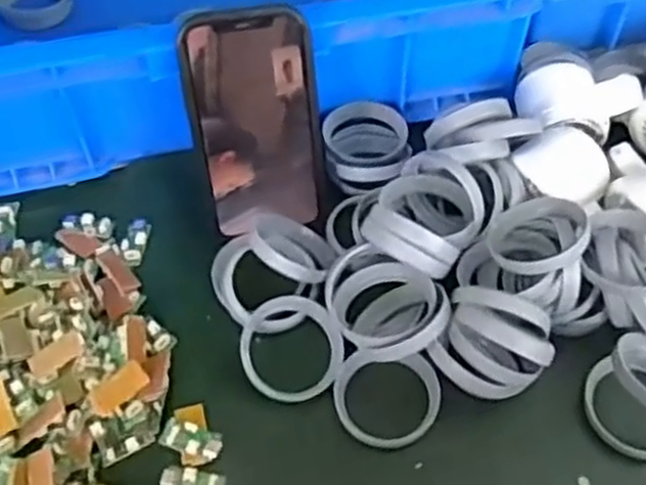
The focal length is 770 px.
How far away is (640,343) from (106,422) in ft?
0.997

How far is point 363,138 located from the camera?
552 millimetres

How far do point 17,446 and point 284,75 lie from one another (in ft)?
0.834

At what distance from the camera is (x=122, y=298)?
1.592 feet

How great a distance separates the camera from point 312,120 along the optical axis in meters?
0.476

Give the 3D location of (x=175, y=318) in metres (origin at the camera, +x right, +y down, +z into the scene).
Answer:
(-0.089, 0.045, 0.478)

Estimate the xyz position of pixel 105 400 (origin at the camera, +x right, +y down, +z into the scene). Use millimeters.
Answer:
(-119, 86, 443)

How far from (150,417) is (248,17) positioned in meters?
0.230

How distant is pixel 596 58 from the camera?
23.74 inches

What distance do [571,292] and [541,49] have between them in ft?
0.753

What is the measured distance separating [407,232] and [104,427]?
197 millimetres

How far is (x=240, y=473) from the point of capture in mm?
422

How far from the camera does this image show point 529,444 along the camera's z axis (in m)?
0.436

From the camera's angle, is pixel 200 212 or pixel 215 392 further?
pixel 200 212

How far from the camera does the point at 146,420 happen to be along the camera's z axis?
0.437 metres

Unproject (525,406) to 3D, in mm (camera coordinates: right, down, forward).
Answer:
(116, 92, 443)

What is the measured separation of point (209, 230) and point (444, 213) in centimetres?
15.5

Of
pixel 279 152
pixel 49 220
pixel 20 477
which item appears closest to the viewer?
pixel 20 477

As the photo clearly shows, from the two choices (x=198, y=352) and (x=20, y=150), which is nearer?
(x=198, y=352)

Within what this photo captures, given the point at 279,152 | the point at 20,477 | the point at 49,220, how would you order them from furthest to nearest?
the point at 49,220 > the point at 279,152 > the point at 20,477

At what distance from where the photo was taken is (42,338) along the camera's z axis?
1.499 feet

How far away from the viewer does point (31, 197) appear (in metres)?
0.545

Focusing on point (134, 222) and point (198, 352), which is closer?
point (198, 352)
